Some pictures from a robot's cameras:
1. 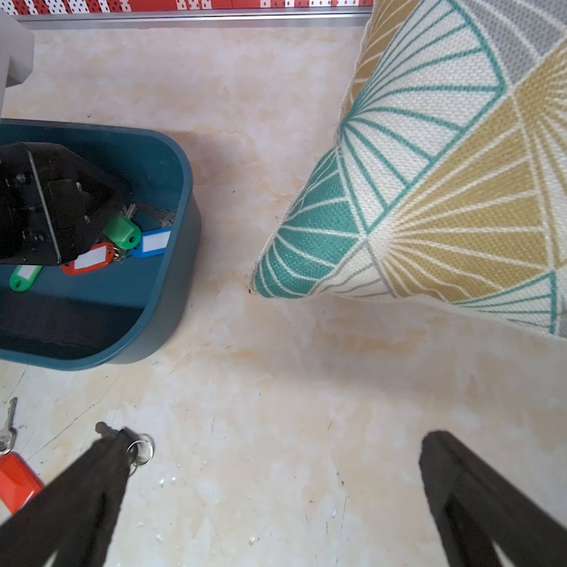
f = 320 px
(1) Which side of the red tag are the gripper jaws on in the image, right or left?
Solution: right
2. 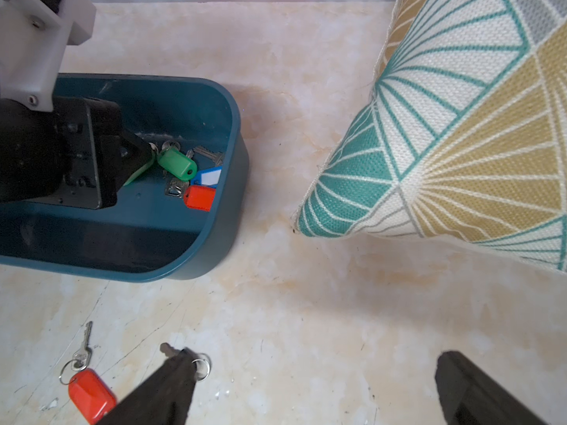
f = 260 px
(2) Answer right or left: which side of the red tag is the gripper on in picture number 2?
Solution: right
